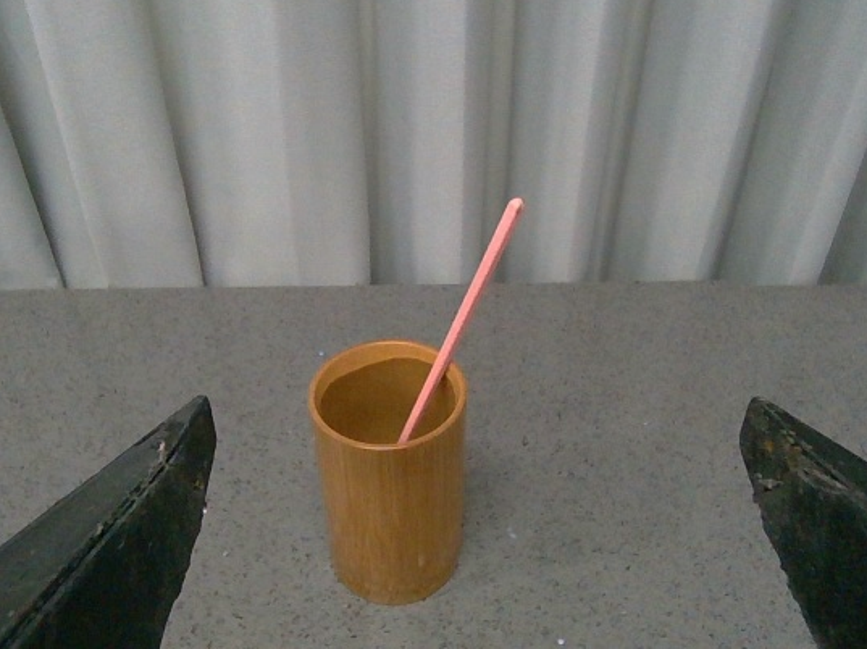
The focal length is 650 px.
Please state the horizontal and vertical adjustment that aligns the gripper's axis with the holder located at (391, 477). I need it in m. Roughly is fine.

It's 0.02 metres left and 0.17 metres down.

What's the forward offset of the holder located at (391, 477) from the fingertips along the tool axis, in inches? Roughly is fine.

Roughly 6 inches ahead of the tips.

